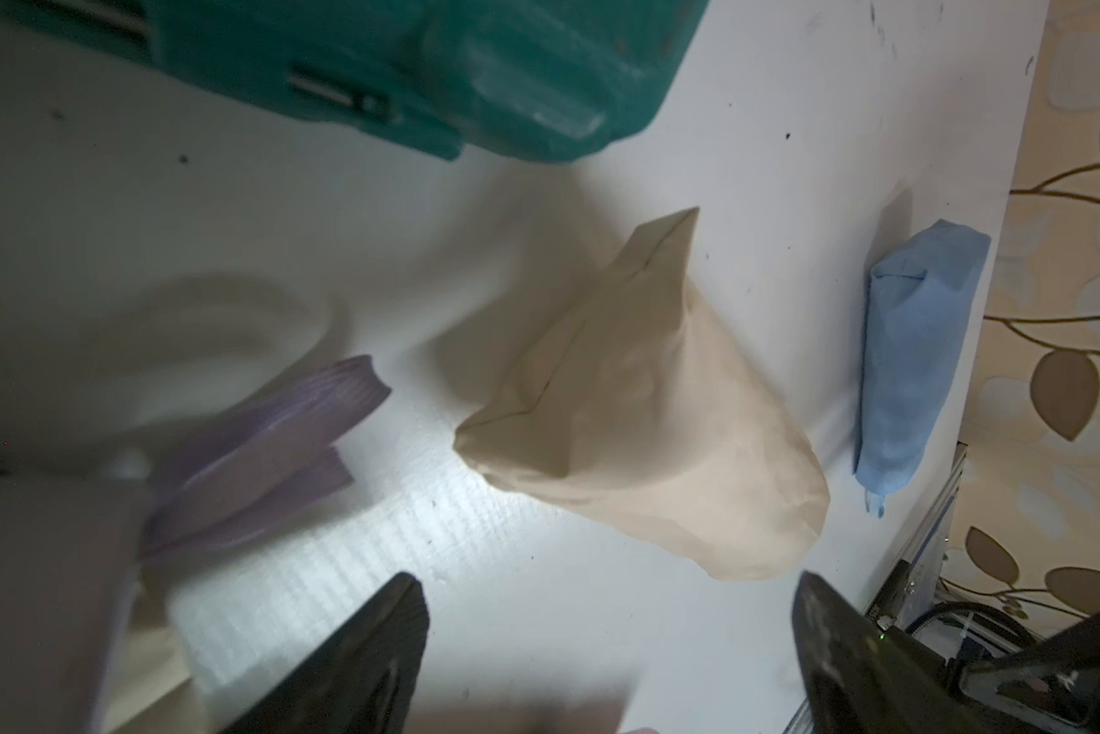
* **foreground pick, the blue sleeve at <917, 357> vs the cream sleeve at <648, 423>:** cream sleeve
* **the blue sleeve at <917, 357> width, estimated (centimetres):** 6
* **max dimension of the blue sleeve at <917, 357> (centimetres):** 18
